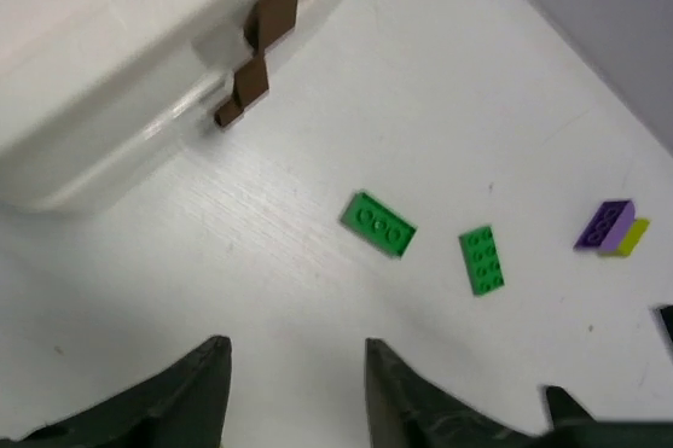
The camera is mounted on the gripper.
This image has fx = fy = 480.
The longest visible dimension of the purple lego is 6 centimeters.
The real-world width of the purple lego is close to 4 centimeters.
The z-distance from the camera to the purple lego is 49 centimeters.
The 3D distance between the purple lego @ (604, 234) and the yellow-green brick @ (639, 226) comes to 4 centimeters.
